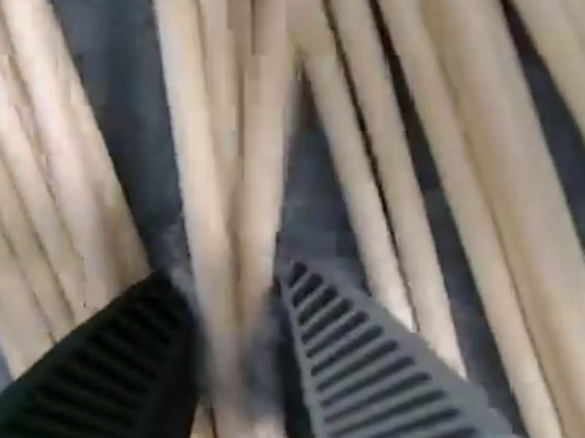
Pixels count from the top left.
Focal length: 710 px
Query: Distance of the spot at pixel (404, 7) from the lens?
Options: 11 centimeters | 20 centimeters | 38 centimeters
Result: 11 centimeters
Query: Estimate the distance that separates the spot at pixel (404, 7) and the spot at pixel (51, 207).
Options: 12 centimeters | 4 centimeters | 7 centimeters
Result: 7 centimeters
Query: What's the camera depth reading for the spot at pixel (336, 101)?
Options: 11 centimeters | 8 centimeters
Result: 11 centimeters
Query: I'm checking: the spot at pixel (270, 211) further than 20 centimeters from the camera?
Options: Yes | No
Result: No
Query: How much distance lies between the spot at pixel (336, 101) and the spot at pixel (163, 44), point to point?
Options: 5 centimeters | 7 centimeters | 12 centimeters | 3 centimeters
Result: 3 centimeters
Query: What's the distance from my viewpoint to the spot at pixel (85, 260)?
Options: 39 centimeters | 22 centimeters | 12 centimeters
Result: 12 centimeters
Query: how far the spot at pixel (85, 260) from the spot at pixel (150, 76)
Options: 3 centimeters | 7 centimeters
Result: 3 centimeters
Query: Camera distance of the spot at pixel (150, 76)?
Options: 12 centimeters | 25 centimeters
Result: 12 centimeters
